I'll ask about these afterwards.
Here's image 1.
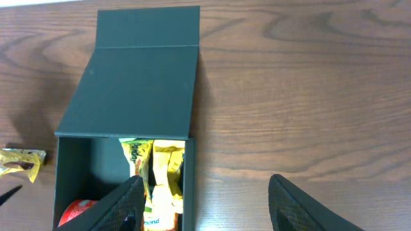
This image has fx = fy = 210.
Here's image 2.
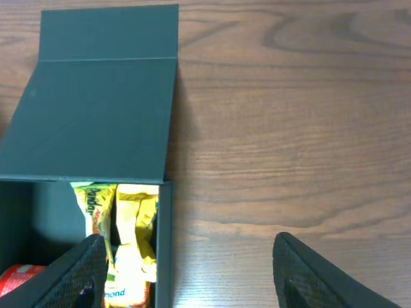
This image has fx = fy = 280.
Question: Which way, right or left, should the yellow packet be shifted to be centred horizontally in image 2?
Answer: right

